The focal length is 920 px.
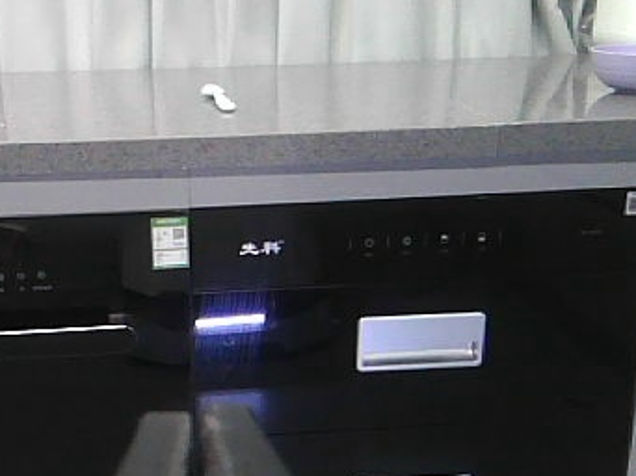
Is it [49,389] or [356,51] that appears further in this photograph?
[356,51]

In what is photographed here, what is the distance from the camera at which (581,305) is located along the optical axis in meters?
1.246

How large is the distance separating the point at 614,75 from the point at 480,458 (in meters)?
0.542

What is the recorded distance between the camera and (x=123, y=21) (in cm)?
162.3

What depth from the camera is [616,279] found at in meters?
1.245

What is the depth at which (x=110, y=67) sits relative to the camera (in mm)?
1634

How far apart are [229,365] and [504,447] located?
1.292 ft

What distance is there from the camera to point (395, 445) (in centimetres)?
125.7

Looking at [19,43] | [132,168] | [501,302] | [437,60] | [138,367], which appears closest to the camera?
[132,168]

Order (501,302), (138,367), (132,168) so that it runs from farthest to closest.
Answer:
1. (501,302)
2. (138,367)
3. (132,168)

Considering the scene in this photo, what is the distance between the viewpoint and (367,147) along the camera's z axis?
110.3 centimetres

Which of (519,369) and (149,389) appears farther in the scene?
(519,369)

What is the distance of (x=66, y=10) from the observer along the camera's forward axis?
1603 millimetres

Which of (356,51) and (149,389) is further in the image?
(356,51)

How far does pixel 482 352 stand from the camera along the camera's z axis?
4.064ft

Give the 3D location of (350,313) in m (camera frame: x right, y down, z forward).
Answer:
(0.040, 0.095, 1.183)

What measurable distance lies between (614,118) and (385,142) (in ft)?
0.907

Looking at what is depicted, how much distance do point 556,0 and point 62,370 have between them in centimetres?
115.4

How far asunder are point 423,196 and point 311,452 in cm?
36.9

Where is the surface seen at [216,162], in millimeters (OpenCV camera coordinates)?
(-117, -87, 1073)

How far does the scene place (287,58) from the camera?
1692 mm

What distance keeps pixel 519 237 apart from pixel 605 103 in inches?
8.81

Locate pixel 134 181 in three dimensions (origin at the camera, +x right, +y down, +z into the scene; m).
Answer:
(-0.213, -0.066, 1.068)
